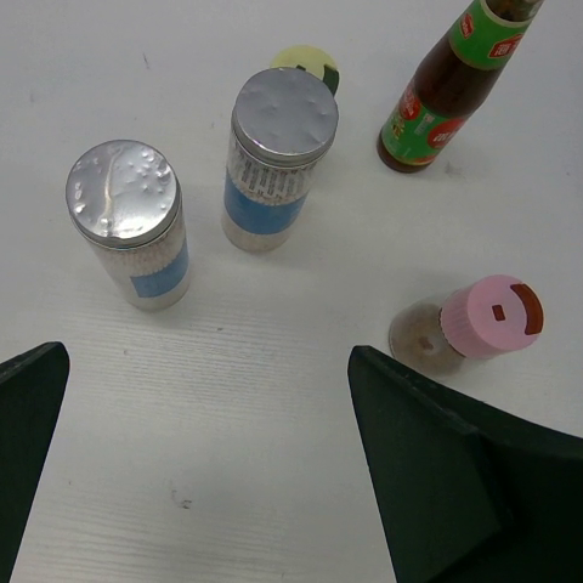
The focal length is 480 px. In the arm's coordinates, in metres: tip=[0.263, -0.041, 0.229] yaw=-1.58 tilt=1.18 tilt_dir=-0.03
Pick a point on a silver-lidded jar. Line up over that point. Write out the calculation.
Silver-lidded jar: at (124, 193)
Spot straight below the gripper: (201, 406)
Offset right in the picture ~ -0.041 m
Offset up in the picture ~ 0.092 m
Picture right, in the arm's axes = (cos(yaw), sin(yaw)) = (cos(-1.58), sin(-1.58)) = (-0.009, -1.000)
Picture up, in the arm's axes = (-sin(yaw), cos(yaw)) = (1.000, -0.009)
Move = offset right * picture right + offset up * picture up = -0.041 * (-0.009, -1.000) + 0.092 * (1.000, -0.009) = (0.092, 0.040) m
Goal = tip + move = (0.263, -0.041) + (0.092, 0.040) = (0.355, -0.001) m
Distance to move = sqrt(0.092**2 + 0.040**2) = 0.100 m
Lined up to begin with (within 0.02 m)? 0.100 >= 0.02, so no
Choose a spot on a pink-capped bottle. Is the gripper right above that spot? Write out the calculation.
Pink-capped bottle: at (491, 318)
Spot straight below the gripper: (201, 406)
Offset right in the picture ~ 0.167 m
Offset up in the picture ~ 0.044 m
Picture right, in the arm's axes = (cos(yaw), sin(yaw)) = (cos(-1.58), sin(-1.58)) = (-0.009, -1.000)
Picture up, in the arm's axes = (-sin(yaw), cos(yaw)) = (1.000, -0.009)
Move = offset right * picture right + offset up * picture up = 0.167 * (-0.009, -1.000) + 0.044 * (1.000, -0.009) = (0.042, -0.167) m
Goal = tip + move = (0.263, -0.041) + (0.042, -0.167) = (0.305, -0.208) m
Distance to move = sqrt(0.042**2 + (-0.167)**2) = 0.172 m
Lined up (within 0.02 m)? 0.172 >= 0.02, so no
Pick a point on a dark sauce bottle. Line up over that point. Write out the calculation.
Dark sauce bottle: at (453, 81)
Spot straight below the gripper: (201, 406)
Offset right in the picture ~ 0.161 m
Offset up in the picture ~ 0.203 m
Picture right, in the arm's axes = (cos(yaw), sin(yaw)) = (cos(-1.58), sin(-1.58)) = (-0.009, -1.000)
Picture up, in the arm's axes = (-sin(yaw), cos(yaw)) = (1.000, -0.009)
Move = offset right * picture right + offset up * picture up = 0.161 * (-0.009, -1.000) + 0.203 * (1.000, -0.009) = (0.202, -0.163) m
Goal = tip + move = (0.263, -0.041) + (0.202, -0.163) = (0.465, -0.204) m
Distance to move = sqrt(0.202**2 + (-0.163)**2) = 0.260 m
Lined up to begin with (within 0.02 m)? 0.260 >= 0.02, so no
